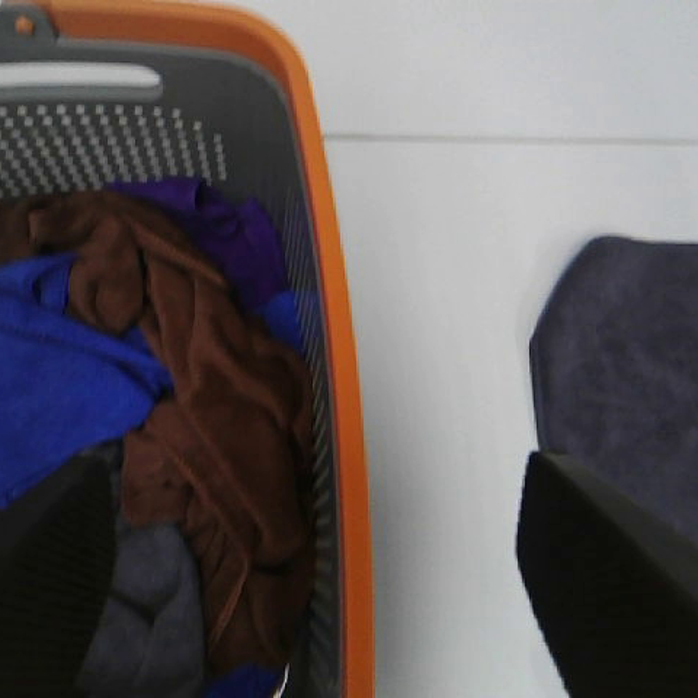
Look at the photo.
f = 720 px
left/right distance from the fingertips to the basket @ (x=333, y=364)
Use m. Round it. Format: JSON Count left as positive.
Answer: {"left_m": -0.01}
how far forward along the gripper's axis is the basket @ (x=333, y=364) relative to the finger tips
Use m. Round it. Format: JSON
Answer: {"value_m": 0.15}
